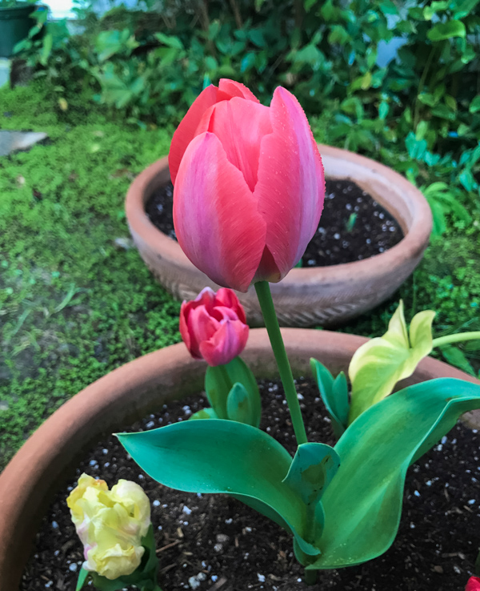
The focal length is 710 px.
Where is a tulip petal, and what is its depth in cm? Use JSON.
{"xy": [289, 182], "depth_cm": 24.9}
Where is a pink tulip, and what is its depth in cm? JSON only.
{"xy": [246, 184], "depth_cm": 24.7}
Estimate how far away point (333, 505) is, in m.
0.33
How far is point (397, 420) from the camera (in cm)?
31.3
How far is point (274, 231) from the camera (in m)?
0.25
